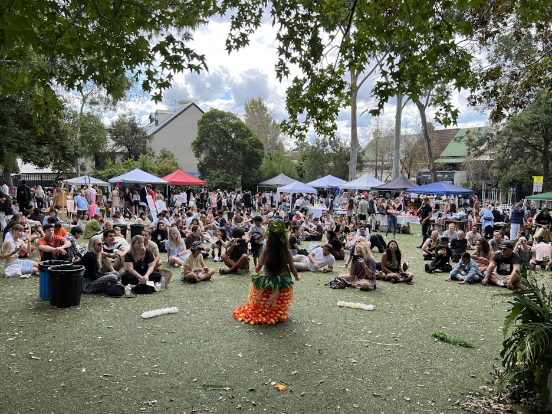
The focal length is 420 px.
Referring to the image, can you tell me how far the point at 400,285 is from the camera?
9363mm

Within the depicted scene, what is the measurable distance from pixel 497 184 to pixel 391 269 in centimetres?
3450

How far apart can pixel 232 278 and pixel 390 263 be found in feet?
12.2

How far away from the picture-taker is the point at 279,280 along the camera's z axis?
6.34 metres

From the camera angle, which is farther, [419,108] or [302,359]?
[419,108]

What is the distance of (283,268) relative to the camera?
6371 millimetres

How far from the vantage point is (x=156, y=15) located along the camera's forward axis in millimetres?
5248

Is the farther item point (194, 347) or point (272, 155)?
point (272, 155)

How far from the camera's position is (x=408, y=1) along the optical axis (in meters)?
5.55

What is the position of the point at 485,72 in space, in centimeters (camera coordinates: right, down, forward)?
(378, -243, 764)

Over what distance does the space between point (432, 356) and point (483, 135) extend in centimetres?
3077

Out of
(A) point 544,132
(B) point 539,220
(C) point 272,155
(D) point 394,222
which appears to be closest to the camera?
(B) point 539,220

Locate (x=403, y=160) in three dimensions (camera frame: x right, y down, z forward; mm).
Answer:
(13970, -5148, 46280)

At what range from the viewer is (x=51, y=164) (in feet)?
80.1

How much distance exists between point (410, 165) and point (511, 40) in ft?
107

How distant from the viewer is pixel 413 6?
552 centimetres

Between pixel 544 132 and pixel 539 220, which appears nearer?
pixel 539 220

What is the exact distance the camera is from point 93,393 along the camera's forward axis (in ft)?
13.6

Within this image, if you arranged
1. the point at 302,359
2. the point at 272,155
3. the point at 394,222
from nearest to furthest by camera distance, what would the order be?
the point at 302,359 < the point at 394,222 < the point at 272,155

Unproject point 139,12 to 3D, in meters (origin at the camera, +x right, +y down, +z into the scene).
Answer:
(-1.83, -2.60, 5.62)

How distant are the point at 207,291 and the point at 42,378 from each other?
161 inches

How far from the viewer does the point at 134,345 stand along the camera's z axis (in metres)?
5.40

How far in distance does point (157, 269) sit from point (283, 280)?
3381 millimetres
